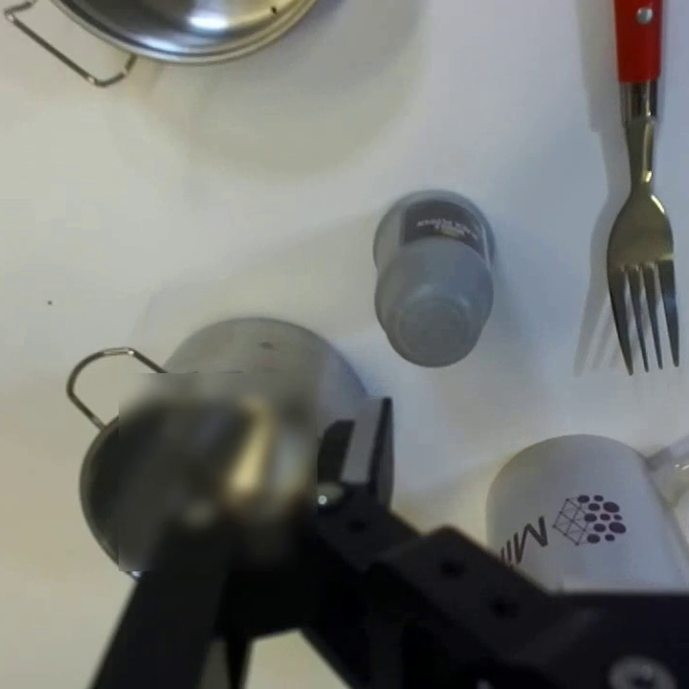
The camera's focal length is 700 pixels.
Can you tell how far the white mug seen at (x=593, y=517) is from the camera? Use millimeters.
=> 232 mm
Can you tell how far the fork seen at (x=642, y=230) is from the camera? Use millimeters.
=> 248 mm
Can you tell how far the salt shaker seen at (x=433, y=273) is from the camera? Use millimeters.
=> 196 mm
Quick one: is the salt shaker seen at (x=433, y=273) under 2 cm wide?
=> No
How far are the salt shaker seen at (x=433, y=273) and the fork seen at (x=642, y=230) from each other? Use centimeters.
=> 9.1 cm
